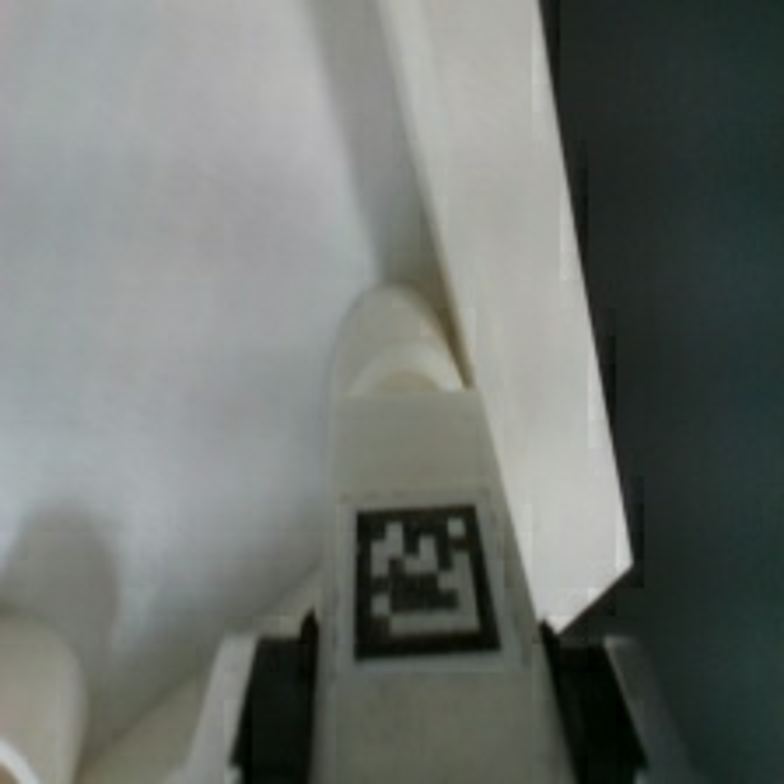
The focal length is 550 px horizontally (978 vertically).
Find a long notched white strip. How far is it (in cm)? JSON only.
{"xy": [470, 78], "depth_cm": 11.0}
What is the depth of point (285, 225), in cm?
14.0
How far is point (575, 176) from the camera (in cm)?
14.8
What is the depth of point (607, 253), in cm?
15.5
